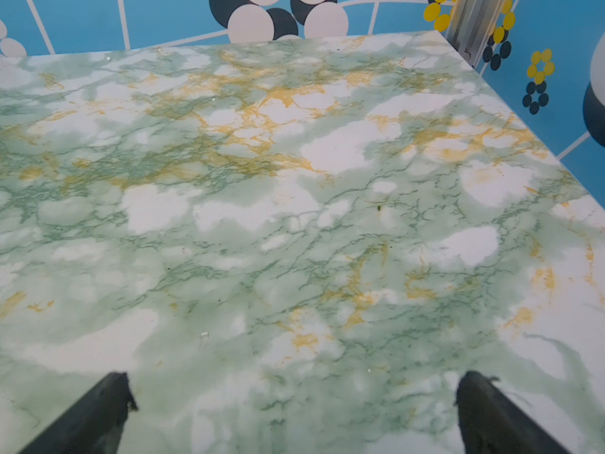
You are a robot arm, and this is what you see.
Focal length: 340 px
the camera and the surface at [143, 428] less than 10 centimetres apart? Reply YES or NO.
NO
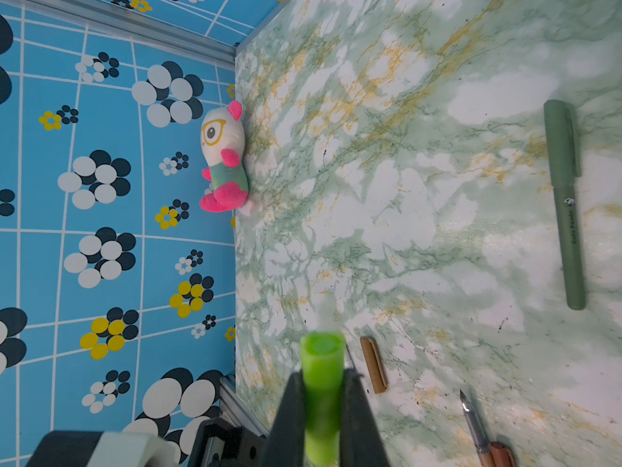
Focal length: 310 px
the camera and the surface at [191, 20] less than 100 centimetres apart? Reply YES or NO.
YES
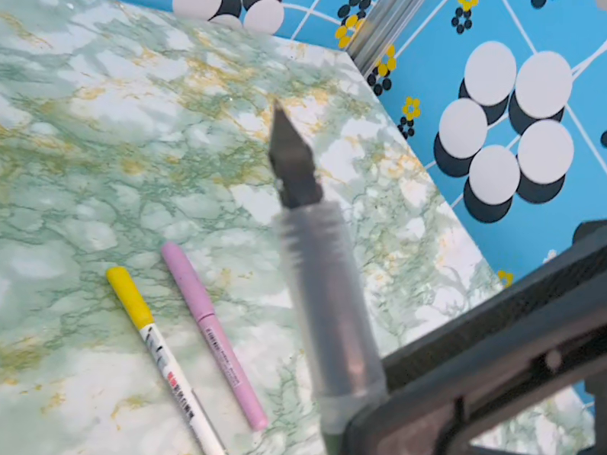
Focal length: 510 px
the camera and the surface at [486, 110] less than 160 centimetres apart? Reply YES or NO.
YES
